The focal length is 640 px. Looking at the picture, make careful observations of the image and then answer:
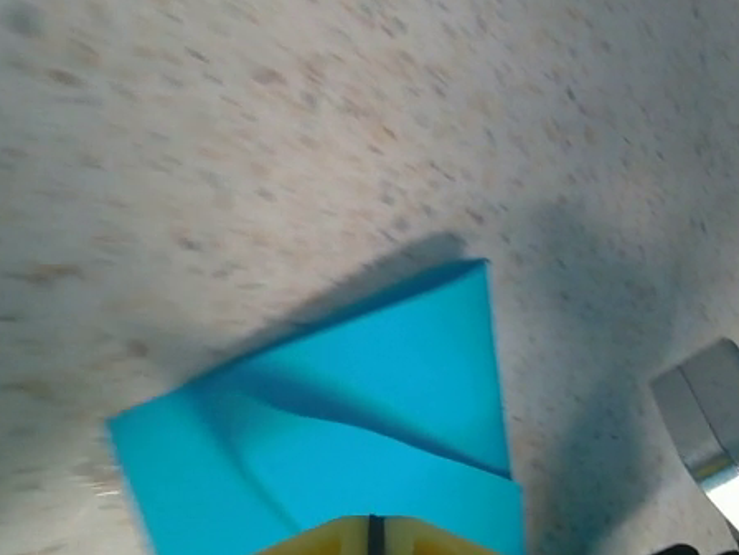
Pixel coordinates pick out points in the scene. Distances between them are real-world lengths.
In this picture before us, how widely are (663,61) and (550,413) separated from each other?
140 mm

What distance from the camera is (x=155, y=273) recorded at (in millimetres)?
114

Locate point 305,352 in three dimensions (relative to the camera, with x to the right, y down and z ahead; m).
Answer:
(-0.013, 0.015, 0.131)

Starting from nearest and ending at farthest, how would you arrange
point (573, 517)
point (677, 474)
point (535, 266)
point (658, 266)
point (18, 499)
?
point (18, 499)
point (535, 266)
point (573, 517)
point (658, 266)
point (677, 474)

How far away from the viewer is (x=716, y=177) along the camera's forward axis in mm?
280

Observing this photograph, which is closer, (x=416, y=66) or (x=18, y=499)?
(x=18, y=499)

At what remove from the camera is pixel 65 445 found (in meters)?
0.104

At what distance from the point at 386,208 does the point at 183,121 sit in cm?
5.2

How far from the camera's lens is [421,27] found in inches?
6.17

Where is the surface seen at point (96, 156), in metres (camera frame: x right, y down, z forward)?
(-0.045, -0.020, 0.107)

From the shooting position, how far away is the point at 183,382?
118 mm

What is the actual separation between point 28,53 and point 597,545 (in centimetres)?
22.4

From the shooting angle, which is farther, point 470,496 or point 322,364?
point 470,496

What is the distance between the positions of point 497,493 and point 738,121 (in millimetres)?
222

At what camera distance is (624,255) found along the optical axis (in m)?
0.228

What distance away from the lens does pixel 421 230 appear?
15.9cm

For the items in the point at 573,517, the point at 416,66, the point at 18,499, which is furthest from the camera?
the point at 573,517

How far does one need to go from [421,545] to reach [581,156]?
6.26 inches

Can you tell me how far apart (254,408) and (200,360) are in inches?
0.55

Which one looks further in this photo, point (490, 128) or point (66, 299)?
point (490, 128)

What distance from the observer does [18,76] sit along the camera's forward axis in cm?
9.9

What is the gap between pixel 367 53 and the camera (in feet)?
0.477

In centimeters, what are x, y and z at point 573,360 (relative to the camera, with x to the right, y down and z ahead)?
(6.6, 2.7, 20.8)
